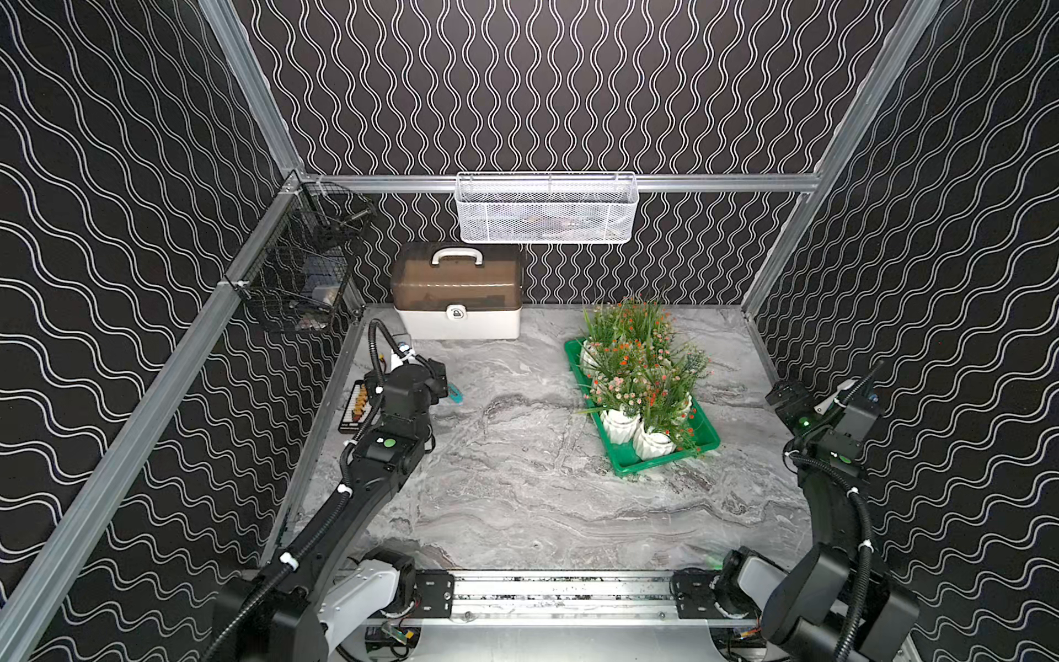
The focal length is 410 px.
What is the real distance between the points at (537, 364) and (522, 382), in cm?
7.2
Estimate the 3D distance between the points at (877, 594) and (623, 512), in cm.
47.0
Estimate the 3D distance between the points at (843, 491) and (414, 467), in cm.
57.6
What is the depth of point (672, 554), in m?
0.807
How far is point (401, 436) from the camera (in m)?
0.619
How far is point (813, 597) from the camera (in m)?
0.427
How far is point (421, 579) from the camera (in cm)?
77.3
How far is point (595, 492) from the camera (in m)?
0.883
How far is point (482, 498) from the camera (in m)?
0.875
